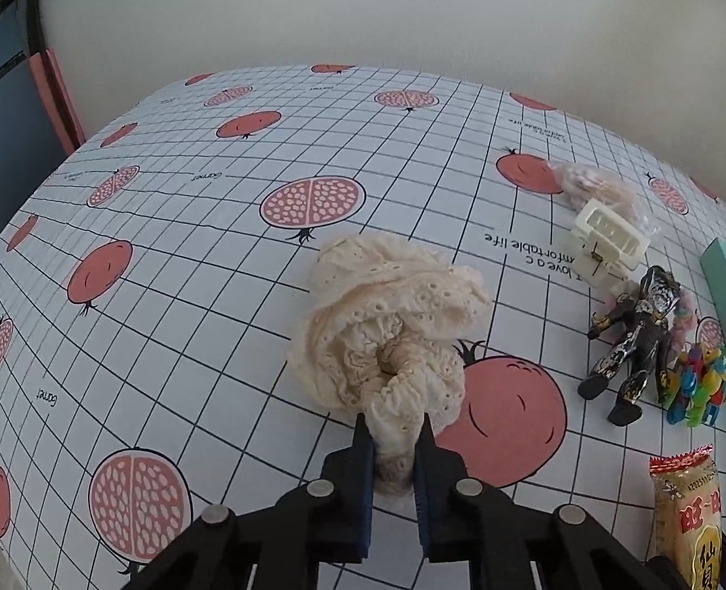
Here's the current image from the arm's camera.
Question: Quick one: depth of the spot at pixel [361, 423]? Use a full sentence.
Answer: The spot at pixel [361, 423] is at a depth of 105 millimetres.

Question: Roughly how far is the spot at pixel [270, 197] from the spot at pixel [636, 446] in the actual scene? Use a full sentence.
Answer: The spot at pixel [270, 197] and the spot at pixel [636, 446] sit about 278 millimetres from each other.

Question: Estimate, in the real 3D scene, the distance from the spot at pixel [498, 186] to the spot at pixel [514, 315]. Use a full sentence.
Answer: The real-world distance between the spot at pixel [498, 186] and the spot at pixel [514, 315] is approximately 120 millimetres.

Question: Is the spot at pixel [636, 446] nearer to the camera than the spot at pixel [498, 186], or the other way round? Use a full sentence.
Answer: Of the spot at pixel [498, 186] and the spot at pixel [636, 446], the one in front from the camera's view is the spot at pixel [636, 446].

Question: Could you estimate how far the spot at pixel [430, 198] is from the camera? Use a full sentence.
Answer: The distance from the camera to the spot at pixel [430, 198] is 224 millimetres.

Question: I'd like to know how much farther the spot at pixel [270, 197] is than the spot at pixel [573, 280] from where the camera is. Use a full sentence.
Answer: Depth-wise, the spot at pixel [270, 197] exceeds the spot at pixel [573, 280] by 54 millimetres.

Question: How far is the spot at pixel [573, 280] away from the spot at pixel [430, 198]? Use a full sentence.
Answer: The 3D distance between the spot at pixel [573, 280] and the spot at pixel [430, 198] comes to 109 millimetres.

